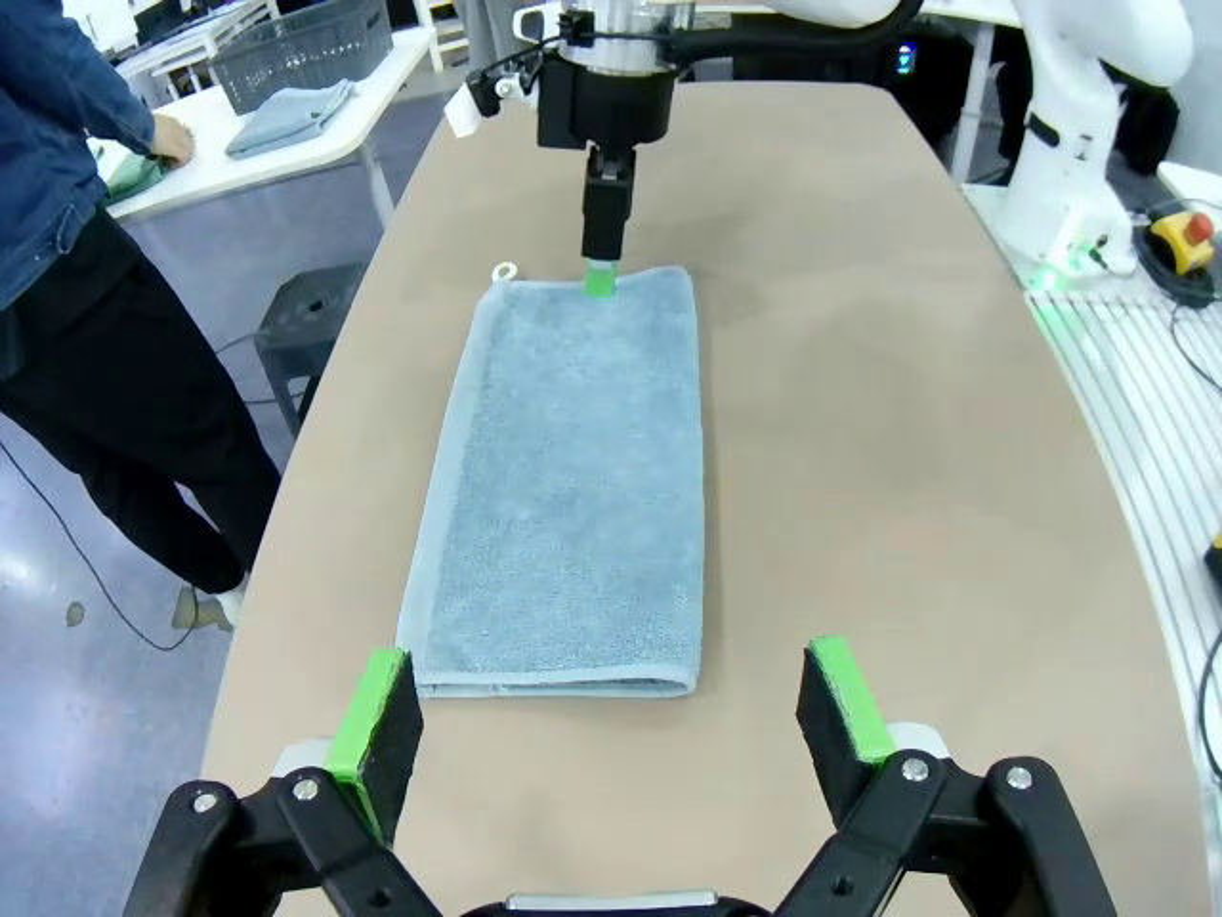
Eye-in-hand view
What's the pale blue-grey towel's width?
around 7.1 inches
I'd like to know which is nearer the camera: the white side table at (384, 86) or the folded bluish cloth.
the folded bluish cloth
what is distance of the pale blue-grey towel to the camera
around 17.5 inches
